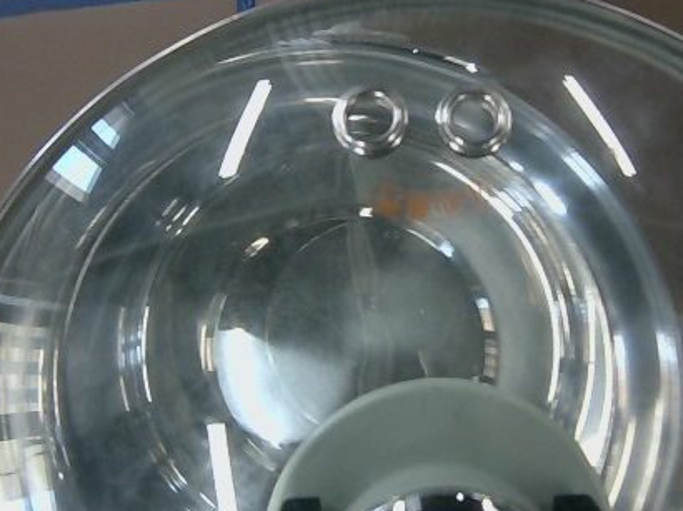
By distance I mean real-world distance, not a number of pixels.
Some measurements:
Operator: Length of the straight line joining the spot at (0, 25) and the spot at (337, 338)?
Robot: 27.3 cm
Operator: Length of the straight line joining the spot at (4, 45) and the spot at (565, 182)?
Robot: 31.0 cm
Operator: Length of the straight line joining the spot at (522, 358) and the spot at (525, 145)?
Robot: 6.7 cm
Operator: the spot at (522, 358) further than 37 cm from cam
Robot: no
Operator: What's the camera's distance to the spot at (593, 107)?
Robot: 20.4 cm
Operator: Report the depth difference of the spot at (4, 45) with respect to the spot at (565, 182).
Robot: 18.3 cm
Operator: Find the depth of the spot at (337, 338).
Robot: 24.2 cm
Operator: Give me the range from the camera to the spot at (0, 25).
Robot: 39.9 cm
